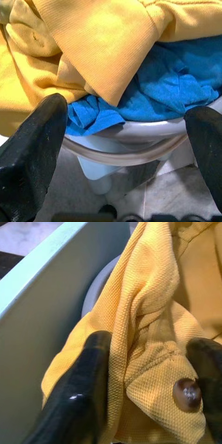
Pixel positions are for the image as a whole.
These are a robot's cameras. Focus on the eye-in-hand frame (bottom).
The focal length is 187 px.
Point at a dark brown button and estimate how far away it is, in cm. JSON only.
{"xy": [187, 394], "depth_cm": 6.8}
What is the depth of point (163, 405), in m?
0.07
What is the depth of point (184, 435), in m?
0.07
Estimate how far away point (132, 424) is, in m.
0.08
